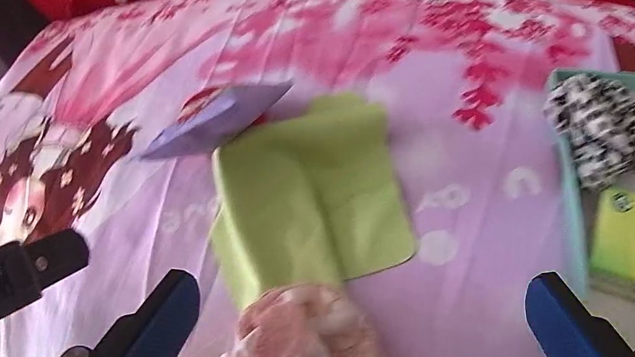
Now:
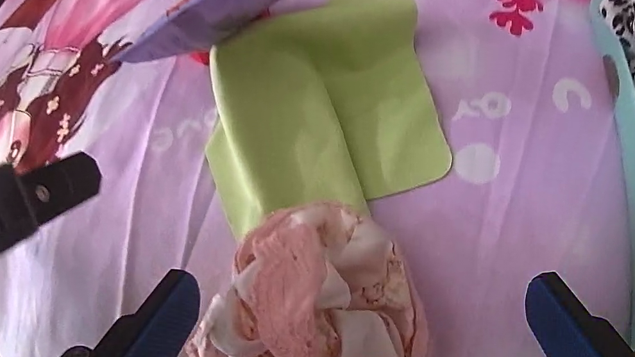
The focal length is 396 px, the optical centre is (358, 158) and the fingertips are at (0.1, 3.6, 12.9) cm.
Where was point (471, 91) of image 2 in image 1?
[435, 184]
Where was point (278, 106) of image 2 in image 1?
[271, 199]
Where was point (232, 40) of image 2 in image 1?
[232, 143]
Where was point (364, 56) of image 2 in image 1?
[342, 155]
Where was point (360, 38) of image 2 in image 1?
[339, 142]
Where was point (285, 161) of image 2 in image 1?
[278, 247]
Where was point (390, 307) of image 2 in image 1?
out of view
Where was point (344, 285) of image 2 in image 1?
[325, 347]
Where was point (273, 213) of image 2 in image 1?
[268, 291]
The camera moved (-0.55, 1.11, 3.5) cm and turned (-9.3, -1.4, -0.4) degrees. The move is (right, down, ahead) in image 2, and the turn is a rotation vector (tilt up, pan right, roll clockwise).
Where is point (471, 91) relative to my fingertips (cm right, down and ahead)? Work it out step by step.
Same point in image 1: (435, 184)
Lens distortion: too large to triangulate
Estimated depth ≈ 17.2 cm
Right of the camera ≈ 5.1 cm
Down from the camera ≈ -3.0 cm
From the fingertips = (right, down, depth) - fingertips = (5.1, -3.0, 17.2) - (0.1, 3.6, 12.9) = (5.0, -6.6, 4.3) cm
Would the fingertips close on that exact spot? no
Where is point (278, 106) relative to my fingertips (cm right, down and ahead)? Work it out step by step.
Same point in image 1: (271, 199)
Lens distortion: too large to triangulate
Estimated depth ≈ 16.1 cm
Right of the camera = (x - centre x) * depth / focal length = (278 - 358) * 16.1 / 396 = -3.3 cm
Down from the camera = (y - centre y) * depth / focal length = (106 - 158) * 16.1 / 396 = -2.1 cm
From the fingertips = (right, down, depth) - fingertips = (-3.3, -2.1, 16.1) - (0.1, 3.6, 12.9) = (-3.4, -5.7, 3.2) cm
Would the fingertips close on that exact spot? no
